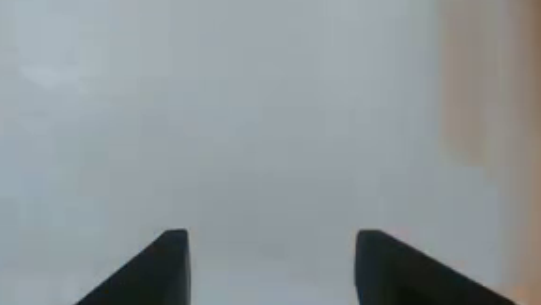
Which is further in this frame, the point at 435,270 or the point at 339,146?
the point at 339,146

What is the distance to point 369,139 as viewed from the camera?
9.68 inches

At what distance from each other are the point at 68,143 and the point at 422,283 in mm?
168

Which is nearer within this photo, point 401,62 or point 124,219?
point 124,219

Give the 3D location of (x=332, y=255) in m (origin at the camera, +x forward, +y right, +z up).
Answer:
(0.244, 0.024, -0.041)

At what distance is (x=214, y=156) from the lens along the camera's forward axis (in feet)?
0.76

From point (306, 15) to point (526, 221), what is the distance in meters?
0.13

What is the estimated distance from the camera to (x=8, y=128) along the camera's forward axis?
21.6 centimetres

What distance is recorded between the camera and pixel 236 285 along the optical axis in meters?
0.24

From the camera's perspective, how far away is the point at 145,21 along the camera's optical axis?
0.740ft

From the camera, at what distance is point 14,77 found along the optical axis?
0.708 feet

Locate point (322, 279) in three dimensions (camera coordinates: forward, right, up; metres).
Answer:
(0.244, 0.020, -0.050)

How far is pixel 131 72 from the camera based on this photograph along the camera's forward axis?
0.23 m

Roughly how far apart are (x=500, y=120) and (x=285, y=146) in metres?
0.09

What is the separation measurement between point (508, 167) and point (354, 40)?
84 mm

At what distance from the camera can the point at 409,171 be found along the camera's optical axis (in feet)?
0.82

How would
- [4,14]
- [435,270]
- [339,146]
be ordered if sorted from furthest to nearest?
[339,146], [4,14], [435,270]

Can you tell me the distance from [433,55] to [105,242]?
14.9cm

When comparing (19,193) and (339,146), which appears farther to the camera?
(339,146)

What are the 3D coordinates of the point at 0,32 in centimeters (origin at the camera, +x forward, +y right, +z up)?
(21.4, -9.8, 4.4)

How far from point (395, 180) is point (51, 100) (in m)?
0.14

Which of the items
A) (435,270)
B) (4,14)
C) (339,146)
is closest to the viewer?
(435,270)

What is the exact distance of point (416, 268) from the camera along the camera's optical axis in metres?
0.09
